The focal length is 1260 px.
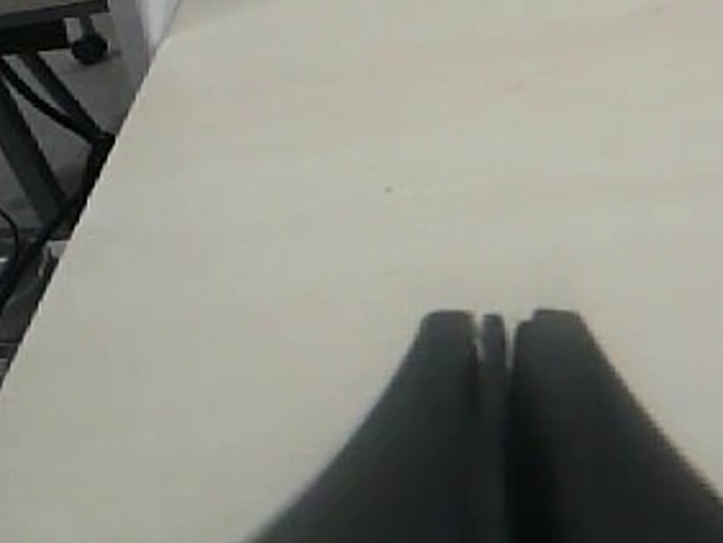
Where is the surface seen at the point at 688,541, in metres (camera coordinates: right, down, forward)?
(0.020, 0.016, 0.077)

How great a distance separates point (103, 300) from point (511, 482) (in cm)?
39.5

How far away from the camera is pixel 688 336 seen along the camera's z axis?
15.60 inches

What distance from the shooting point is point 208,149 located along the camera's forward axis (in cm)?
55.5

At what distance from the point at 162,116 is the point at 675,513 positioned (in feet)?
1.721

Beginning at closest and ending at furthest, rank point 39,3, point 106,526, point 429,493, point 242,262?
1. point 429,493
2. point 106,526
3. point 242,262
4. point 39,3

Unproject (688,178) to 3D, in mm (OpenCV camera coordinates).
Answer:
(121, -34, 460)

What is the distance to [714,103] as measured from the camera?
1.622ft

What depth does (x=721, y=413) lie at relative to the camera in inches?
14.52

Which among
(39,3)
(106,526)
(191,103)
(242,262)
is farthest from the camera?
(39,3)

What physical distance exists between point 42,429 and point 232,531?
0.292 feet

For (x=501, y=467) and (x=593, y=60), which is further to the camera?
(x=593, y=60)

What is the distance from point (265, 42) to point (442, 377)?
0.541m

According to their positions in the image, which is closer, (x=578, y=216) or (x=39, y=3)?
(x=578, y=216)

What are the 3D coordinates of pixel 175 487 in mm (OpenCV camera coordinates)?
(-55, 64, 402)

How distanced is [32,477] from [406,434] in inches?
13.77

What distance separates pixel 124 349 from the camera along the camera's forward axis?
46.0cm

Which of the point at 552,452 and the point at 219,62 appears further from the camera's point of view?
the point at 219,62

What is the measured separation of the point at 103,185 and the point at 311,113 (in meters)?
0.092

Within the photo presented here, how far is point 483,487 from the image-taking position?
8.6 centimetres

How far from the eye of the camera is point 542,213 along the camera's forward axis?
1.525 ft

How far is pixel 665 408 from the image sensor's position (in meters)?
0.376

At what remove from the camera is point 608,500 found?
0.082 meters
